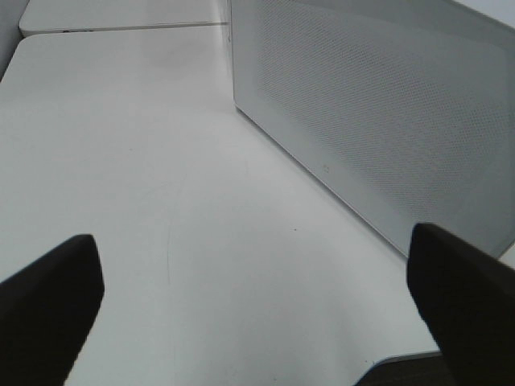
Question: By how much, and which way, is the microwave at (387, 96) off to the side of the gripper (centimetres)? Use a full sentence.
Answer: The off-center distance of the microwave at (387, 96) from the gripper centerline is 11.0cm right.

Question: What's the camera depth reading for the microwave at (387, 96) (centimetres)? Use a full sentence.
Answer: In camera coordinates, the microwave at (387, 96) has a depth of 32.4cm.

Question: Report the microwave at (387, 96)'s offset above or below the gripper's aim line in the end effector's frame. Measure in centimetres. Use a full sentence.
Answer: On the wrist cam picture, the microwave at (387, 96) is away from where the fingers aim, vertically, by 1.8cm up.

